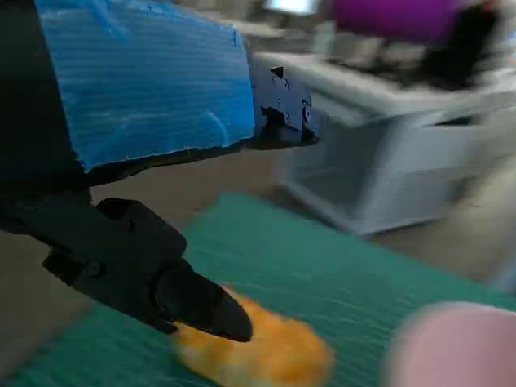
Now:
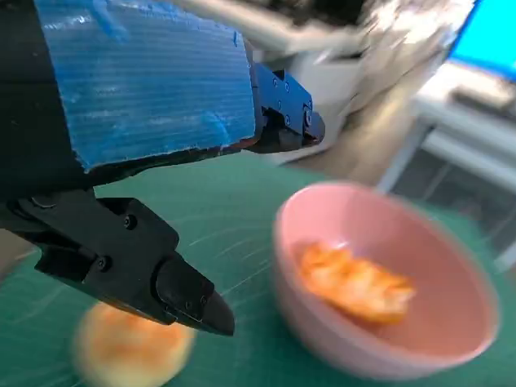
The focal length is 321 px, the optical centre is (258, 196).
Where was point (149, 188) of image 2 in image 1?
[212, 267]
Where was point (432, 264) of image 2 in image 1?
out of view
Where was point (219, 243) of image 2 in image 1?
hidden
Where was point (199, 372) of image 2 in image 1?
out of view
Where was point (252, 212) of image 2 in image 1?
[339, 315]
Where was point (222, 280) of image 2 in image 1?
out of view
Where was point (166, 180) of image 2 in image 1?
[235, 258]
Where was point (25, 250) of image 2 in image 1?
[48, 340]
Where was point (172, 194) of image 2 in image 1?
[238, 279]
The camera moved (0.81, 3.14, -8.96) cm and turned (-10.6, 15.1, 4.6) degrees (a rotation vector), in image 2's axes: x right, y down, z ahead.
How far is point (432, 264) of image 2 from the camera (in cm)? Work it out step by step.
Match in image 1: out of view, so can't triangulate
Estimated depth ≈ 31.8 cm
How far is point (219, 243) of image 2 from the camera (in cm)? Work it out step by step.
Match in image 1: hidden, so can't triangulate
Estimated depth ≈ 37.1 cm
